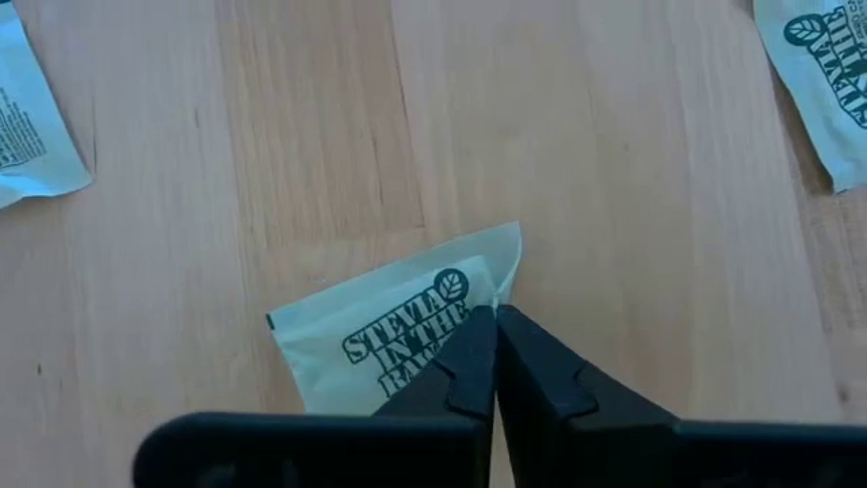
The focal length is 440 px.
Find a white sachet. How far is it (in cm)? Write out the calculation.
Location: (359, 336)
Edges: (293, 373), (511, 285)
Apparent span = sqrt((511 - 293)**2 + (373 - 285)**2) = 235 px
Actual span ~ 5.9 cm
Distance = focal length * actual span / apparent span = 440 * 5.9 / 235 = 11.0 cm
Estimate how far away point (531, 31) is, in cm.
11.4
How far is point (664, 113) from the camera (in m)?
0.112
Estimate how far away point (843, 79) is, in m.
0.110
